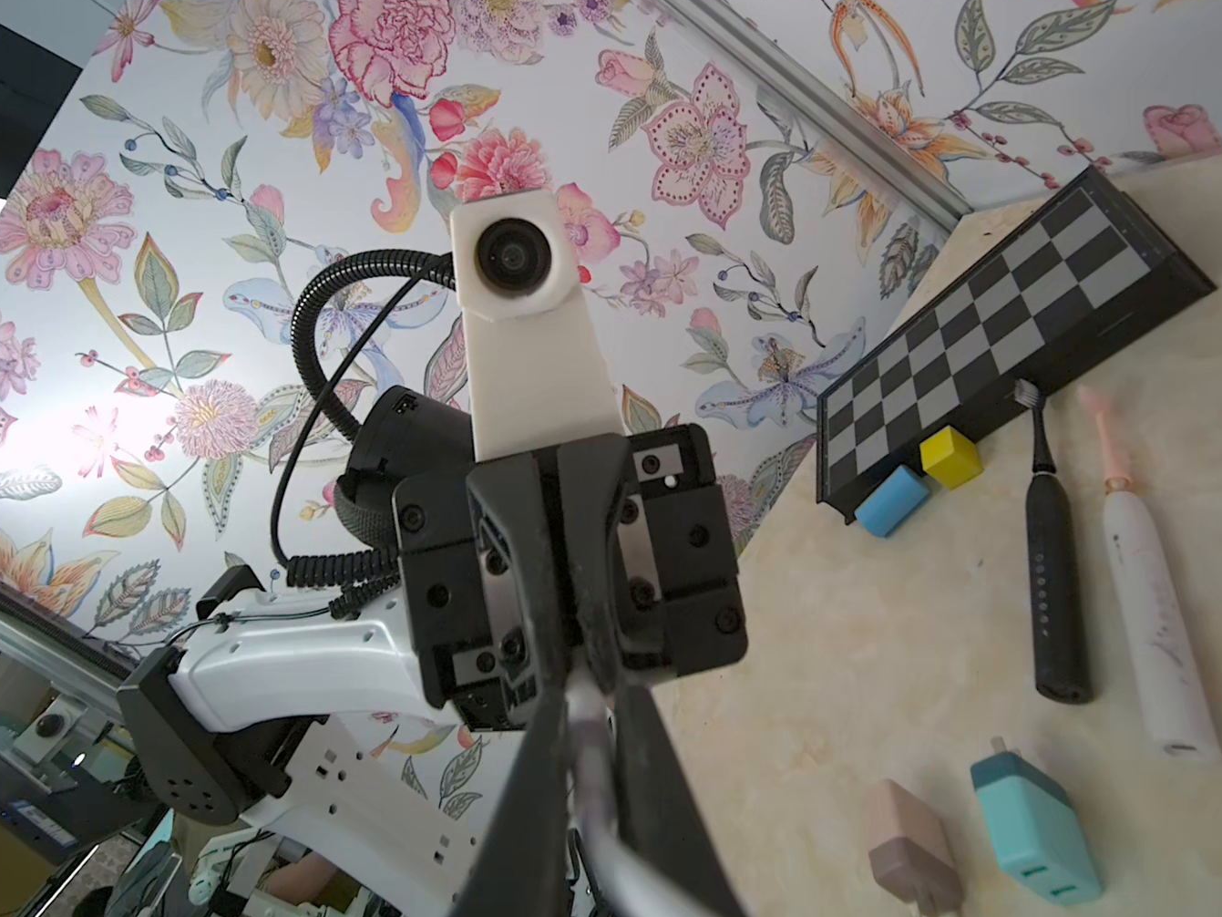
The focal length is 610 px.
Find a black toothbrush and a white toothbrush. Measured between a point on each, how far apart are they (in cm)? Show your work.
Black toothbrush: pixel (1052, 556), depth ≈ 36.6 cm
White toothbrush: pixel (1150, 603), depth ≈ 30.4 cm
Difference across the image ≈ 0.6 cm
Depth difference = 36.6 - 30.4 = 6.2 cm
Distance = √(difference across the image² + depth difference²) = √(0.6² + 6.2²) = 6.2 cm
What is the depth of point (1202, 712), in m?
0.273
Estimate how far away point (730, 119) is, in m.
0.760
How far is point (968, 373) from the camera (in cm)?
49.1
